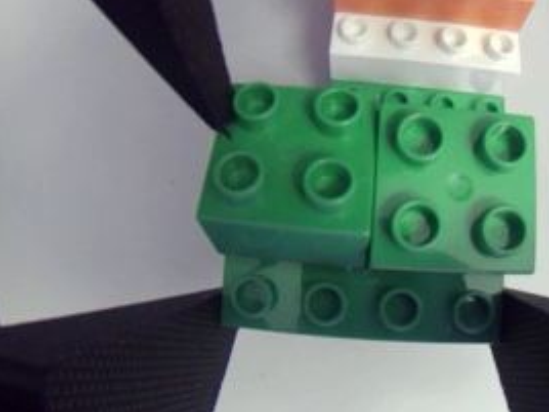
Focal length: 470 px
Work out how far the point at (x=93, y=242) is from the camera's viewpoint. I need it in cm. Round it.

18 cm.

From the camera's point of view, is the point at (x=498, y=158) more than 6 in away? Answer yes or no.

No.

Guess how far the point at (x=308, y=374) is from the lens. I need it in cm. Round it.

16 cm.

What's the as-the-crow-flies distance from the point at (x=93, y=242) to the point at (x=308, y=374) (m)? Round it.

0.10 m.

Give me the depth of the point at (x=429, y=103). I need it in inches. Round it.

6 in.

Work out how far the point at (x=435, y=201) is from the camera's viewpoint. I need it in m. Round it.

0.09 m.

